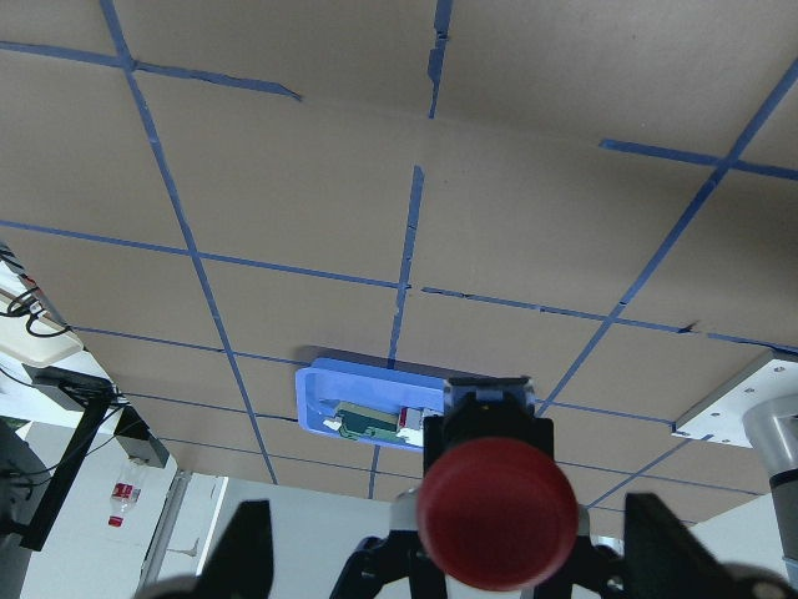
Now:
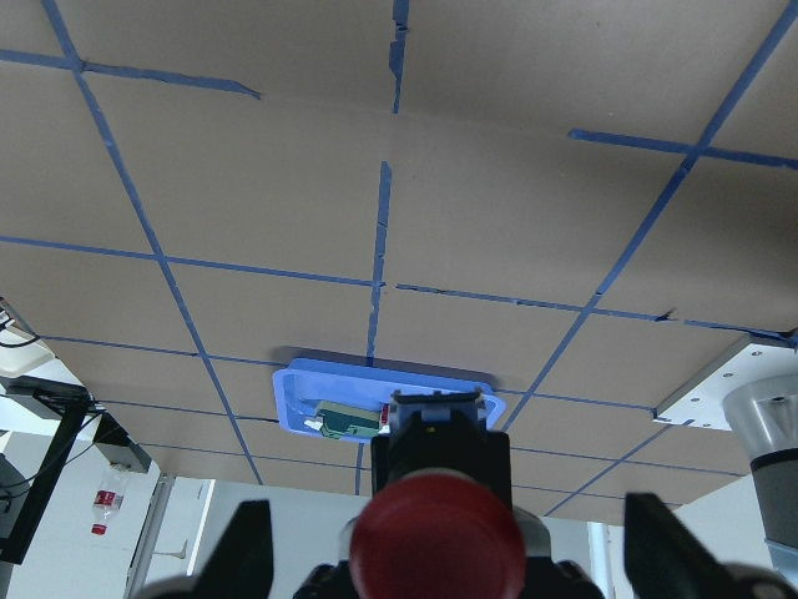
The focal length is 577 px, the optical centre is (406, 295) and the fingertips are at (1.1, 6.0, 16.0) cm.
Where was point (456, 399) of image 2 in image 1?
[507, 383]
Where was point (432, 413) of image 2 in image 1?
[485, 394]
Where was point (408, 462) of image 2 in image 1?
[466, 433]
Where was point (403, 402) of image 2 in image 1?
[456, 384]
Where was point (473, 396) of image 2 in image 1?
[522, 380]
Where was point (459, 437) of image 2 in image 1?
[511, 416]
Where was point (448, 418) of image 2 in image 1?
[500, 399]
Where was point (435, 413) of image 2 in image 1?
[489, 394]
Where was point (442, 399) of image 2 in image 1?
[494, 382]
